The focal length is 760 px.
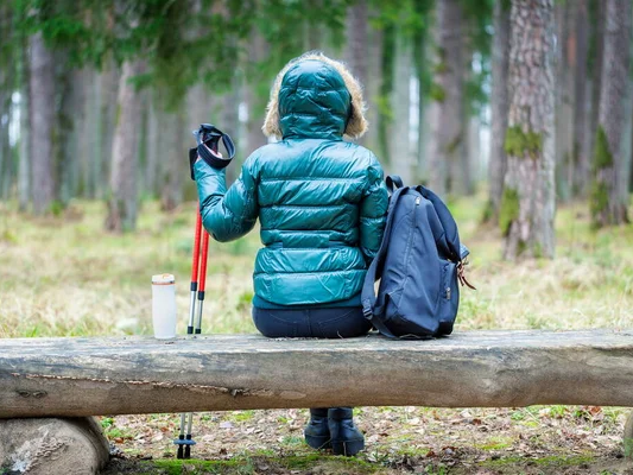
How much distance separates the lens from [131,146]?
1422 cm

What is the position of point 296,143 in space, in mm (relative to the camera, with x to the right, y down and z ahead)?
(-105, -489, 3922)

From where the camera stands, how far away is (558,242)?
11.2 m

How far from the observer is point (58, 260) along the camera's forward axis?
403 inches

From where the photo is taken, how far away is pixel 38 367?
3.58 metres

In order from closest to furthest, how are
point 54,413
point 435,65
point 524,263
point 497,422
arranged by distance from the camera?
1. point 54,413
2. point 497,422
3. point 524,263
4. point 435,65

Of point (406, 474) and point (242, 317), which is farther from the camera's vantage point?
point (242, 317)

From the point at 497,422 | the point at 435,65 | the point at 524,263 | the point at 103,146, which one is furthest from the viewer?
the point at 103,146

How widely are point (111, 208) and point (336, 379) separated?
1155 cm

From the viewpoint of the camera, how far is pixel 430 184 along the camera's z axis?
1424 centimetres

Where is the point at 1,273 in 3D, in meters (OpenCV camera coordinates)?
(-3.66, 0.42, 8.81)

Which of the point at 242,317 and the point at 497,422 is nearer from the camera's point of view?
the point at 497,422

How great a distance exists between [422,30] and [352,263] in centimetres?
1882

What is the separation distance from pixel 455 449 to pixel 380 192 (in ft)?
5.48

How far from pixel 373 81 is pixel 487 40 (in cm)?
628

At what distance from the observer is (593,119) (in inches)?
831

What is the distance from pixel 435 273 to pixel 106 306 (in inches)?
170

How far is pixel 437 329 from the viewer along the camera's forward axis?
3803 millimetres

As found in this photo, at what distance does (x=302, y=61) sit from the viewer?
12.9 ft

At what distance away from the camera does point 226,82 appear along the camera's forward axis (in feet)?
38.4

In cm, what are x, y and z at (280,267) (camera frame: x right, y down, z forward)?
(-18, 15, 385)

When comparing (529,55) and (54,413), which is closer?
(54,413)

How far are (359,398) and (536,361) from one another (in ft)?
2.85
